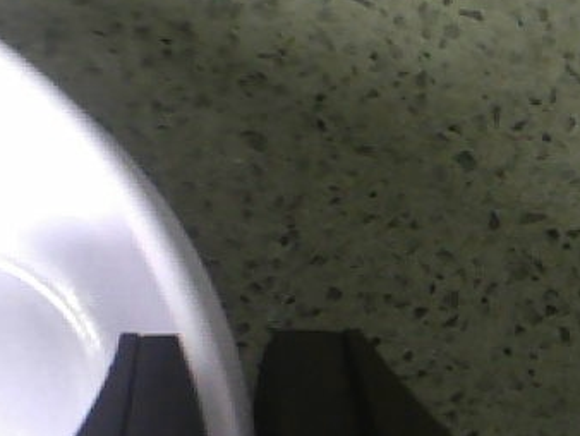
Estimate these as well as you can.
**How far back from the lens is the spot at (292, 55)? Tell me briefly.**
The spot at (292, 55) is at a depth of 14.6 cm.

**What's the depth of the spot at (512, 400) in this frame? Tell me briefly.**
The spot at (512, 400) appears at a camera distance of 15.0 cm.

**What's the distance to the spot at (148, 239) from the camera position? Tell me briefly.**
The z-distance from the camera to the spot at (148, 239) is 9.9 cm.

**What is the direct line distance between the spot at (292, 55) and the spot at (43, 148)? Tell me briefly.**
As the crow flies, the spot at (292, 55) to the spot at (43, 148) is 4.6 cm.

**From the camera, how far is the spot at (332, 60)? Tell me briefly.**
The camera sees the spot at (332, 60) at a depth of 14.5 cm.

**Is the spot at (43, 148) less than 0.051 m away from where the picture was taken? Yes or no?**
No.

